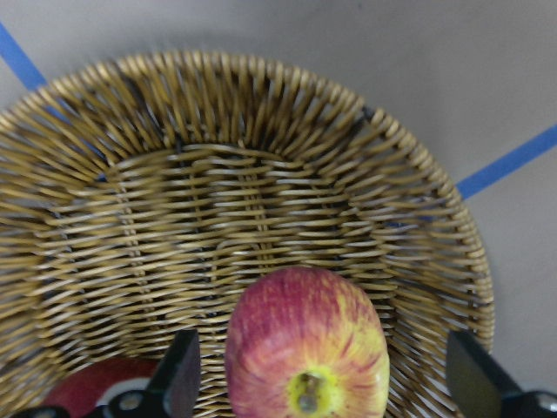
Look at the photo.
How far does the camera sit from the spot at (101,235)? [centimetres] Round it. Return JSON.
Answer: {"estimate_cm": 20}
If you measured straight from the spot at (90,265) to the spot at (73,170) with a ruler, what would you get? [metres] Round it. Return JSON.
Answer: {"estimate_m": 0.05}
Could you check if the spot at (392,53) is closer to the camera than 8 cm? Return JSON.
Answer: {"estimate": false}
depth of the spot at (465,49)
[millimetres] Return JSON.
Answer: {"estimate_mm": 186}
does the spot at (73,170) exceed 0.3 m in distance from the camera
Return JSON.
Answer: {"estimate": false}
